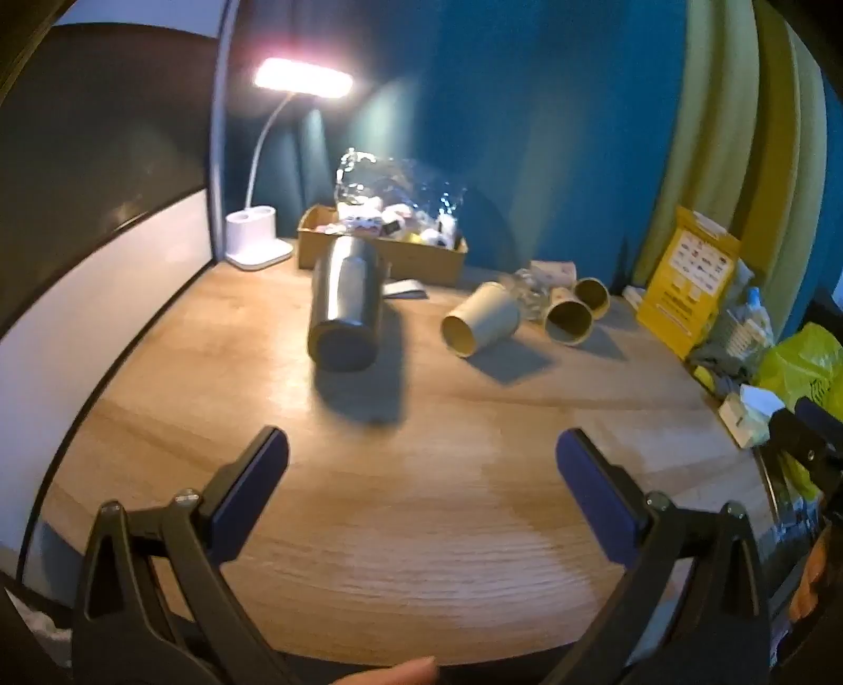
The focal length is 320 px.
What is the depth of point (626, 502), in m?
0.064
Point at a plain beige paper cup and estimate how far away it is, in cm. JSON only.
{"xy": [589, 291], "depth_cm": 51.5}
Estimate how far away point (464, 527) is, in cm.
21.1
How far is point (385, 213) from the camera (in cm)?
45.1
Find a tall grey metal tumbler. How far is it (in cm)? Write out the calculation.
Pixel: (349, 274)
Edge pixels: (312, 300), (381, 308)
Size in the image = √((381 − 312)² + (308 − 300)²) = 69 px
Actual size ≈ 6.8 cm
Depth = focal length × actual size ÷ size in the image = 320 × 6.8 ÷ 69 = 31.5 cm
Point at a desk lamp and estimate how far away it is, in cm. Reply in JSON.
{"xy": [253, 246], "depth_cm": 45.0}
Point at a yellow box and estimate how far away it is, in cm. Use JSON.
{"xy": [692, 276], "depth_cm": 42.7}
